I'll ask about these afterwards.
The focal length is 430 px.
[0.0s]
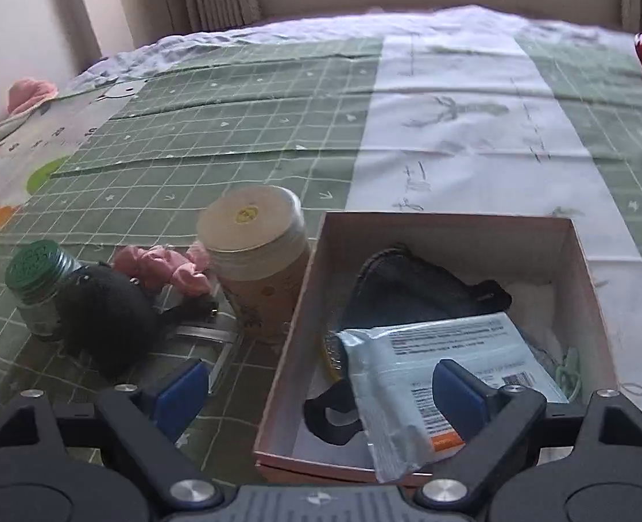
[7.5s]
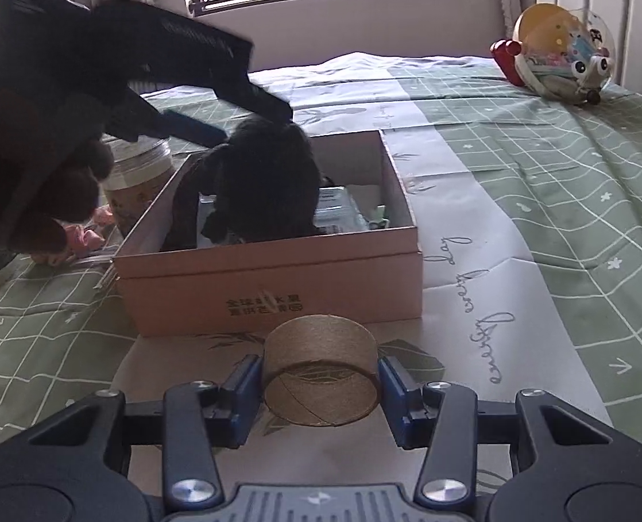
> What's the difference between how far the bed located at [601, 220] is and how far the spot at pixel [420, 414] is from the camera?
The bed located at [601, 220] sits 0.233 metres further back.
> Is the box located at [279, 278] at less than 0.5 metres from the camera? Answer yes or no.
Yes.
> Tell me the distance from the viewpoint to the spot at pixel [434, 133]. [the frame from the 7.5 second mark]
Estimated at 0.572 metres.
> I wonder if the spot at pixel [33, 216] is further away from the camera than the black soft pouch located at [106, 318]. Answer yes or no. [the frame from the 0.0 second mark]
Yes.
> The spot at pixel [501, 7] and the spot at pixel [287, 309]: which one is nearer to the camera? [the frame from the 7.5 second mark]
It looks like the spot at pixel [287, 309] is nearer.
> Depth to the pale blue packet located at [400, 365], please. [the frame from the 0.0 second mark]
The camera is 0.215 metres from the pale blue packet located at [400, 365].
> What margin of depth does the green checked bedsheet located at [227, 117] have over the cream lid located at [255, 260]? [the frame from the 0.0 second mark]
Depth difference is 0.379 metres.
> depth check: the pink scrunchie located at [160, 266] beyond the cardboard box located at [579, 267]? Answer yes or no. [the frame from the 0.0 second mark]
Yes.
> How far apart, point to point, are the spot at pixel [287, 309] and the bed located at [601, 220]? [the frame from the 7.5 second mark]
Around 0.287 metres.
